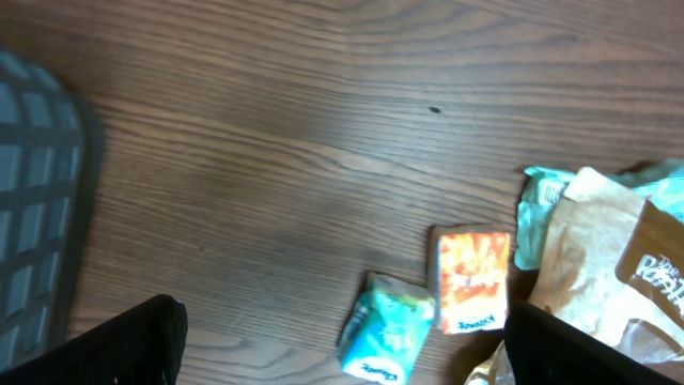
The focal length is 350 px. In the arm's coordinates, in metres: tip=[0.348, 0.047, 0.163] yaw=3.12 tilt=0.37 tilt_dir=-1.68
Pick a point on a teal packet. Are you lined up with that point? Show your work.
Teal packet: pixel (386, 332)
Going straight down, the gripper lands at: (335, 218)
Gap right in the image ≈ 0.036 m
Gap up in the image ≈ -0.074 m
Image right, in the arm's axes = (cos(yaw), sin(yaw)) = (cos(3.12), sin(3.12)) = (-1.000, 0.022)
Image up, in the arm's axes = (-sin(yaw), cos(yaw)) = (-0.022, -1.000)
Move = gap right × image right + gap up × image up = 0.036 × (-1.000, 0.022) + (-0.074) × (-0.022, -1.000) = (-0.034, 0.075) m
Target = tip + move = (0.348, 0.047) + (-0.034, 0.075) = (0.314, 0.122) m
Distance to move = √((-0.034)² + 0.075²) = 0.082 m
Lined up (within 0.02 m)? 0.082 ≥ 0.02, so no
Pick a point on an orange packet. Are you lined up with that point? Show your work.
Orange packet: pixel (468, 250)
Going straight down, the gripper lands at: (335, 218)
Gap right in the image ≈ 0.094 m
Gap up in the image ≈ -0.019 m
Image right, in the arm's axes = (cos(yaw), sin(yaw)) = (cos(3.12), sin(3.12)) = (-1.000, 0.022)
Image up, in the arm's axes = (-sin(yaw), cos(yaw)) = (-0.022, -1.000)
Move = gap right × image right + gap up × image up = 0.094 × (-1.000, 0.022) + (-0.019) × (-0.022, -1.000) = (-0.094, 0.021) m
Target = tip + move = (0.348, 0.047) + (-0.094, 0.021) = (0.254, 0.068) m
Distance to move = √((-0.094)² + 0.021²) = 0.096 m
Lined up (within 0.02 m)? 0.096 ≥ 0.02, so no
